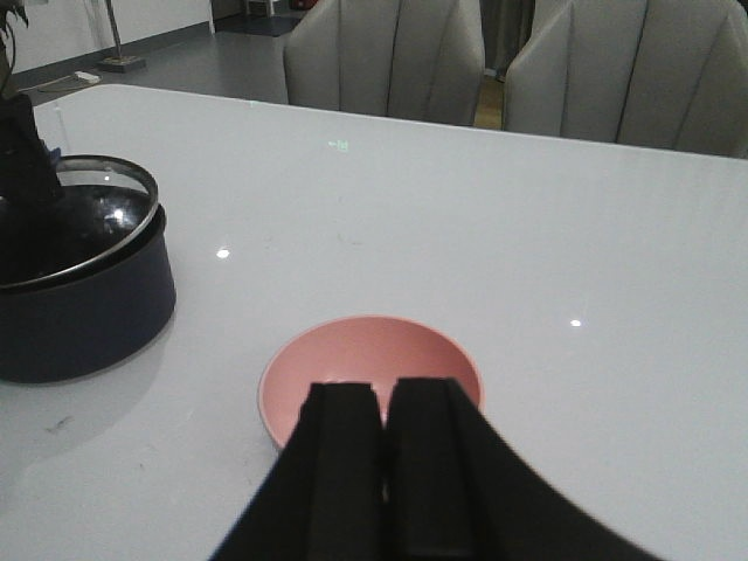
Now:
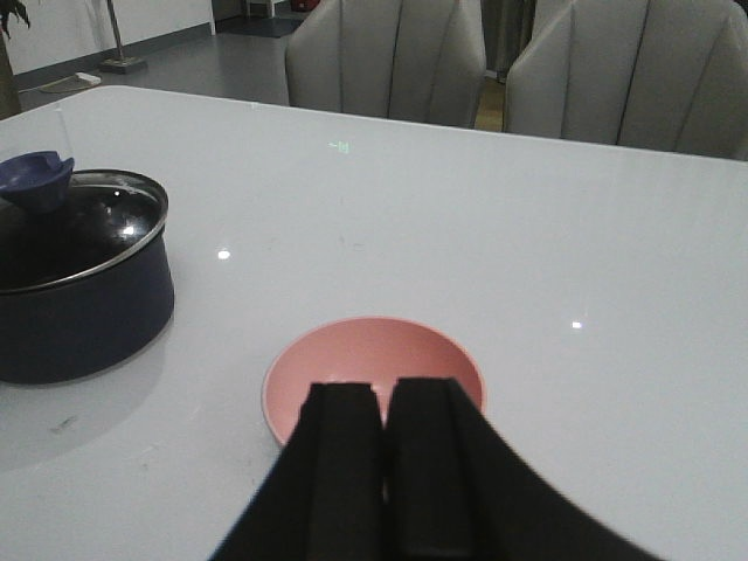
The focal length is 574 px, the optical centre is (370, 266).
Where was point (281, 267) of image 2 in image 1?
[279, 265]
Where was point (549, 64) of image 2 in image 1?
[549, 63]
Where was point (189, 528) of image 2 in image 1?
[187, 529]
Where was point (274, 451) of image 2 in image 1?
[271, 452]
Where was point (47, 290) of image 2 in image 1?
[43, 289]
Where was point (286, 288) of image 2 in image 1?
[285, 287]
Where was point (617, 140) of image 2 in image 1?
[616, 138]
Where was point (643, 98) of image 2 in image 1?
[642, 96]
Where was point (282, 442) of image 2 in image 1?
[279, 443]
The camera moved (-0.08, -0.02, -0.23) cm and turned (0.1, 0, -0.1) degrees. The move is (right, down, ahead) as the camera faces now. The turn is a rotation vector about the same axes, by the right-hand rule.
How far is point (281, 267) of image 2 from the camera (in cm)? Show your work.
Match in image 1: (279, 265)
Lens distortion: small
Corrected for the turn = (279, 265) rotated by (-0.1, 0, 0.1) degrees = (279, 266)
Shift in x = 279 - 281 = -2 px, too small to triangulate
Estimated depth ≈ 56.7 cm
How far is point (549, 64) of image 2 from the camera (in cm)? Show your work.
Match in image 1: (549, 63)
Lens distortion: small
Corrected for the turn = (549, 63) rotated by (-0.1, 0, 0.1) degrees = (549, 64)
Shift in x = 549 - 549 = 0 px, too small to triangulate
Estimated depth ≈ 117.7 cm
